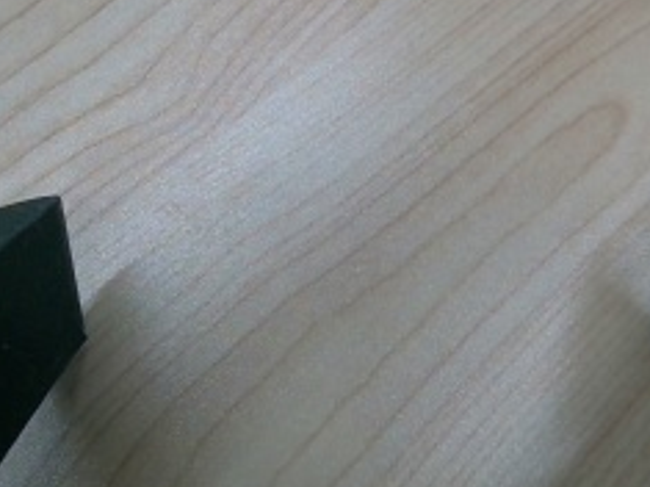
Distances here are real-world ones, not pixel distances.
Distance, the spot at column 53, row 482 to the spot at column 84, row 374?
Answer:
1.6 centimetres
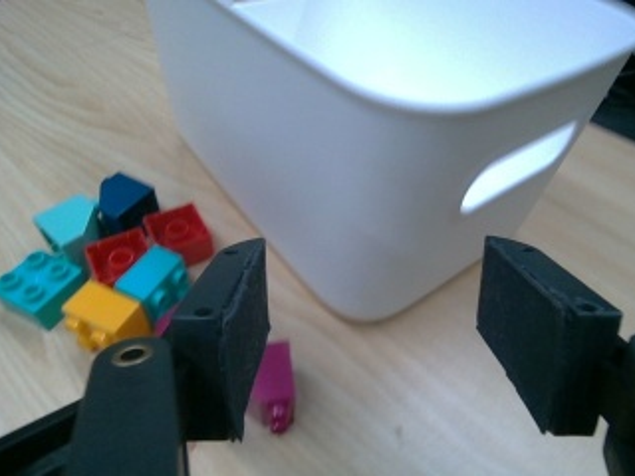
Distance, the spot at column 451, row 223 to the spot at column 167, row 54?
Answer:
20.6 centimetres
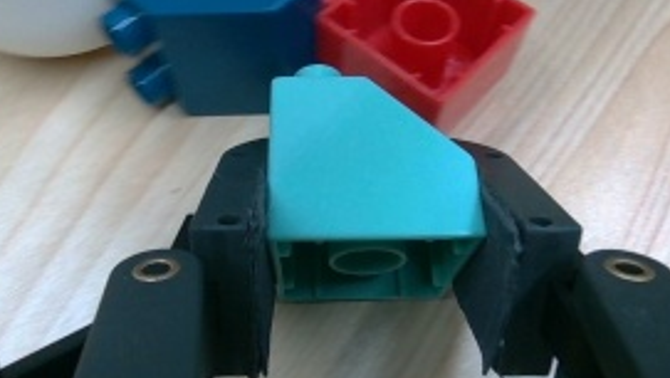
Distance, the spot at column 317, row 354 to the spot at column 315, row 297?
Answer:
1.1 centimetres
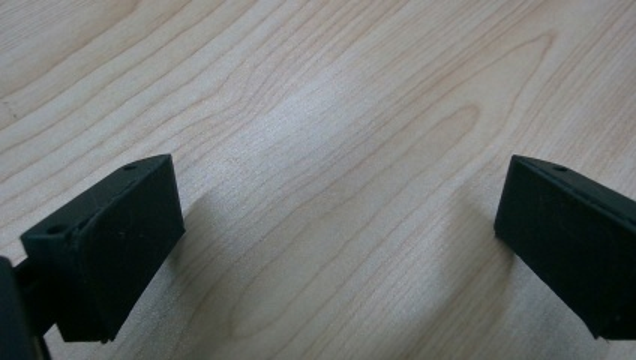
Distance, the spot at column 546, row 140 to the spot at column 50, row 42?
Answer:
18.0 centimetres
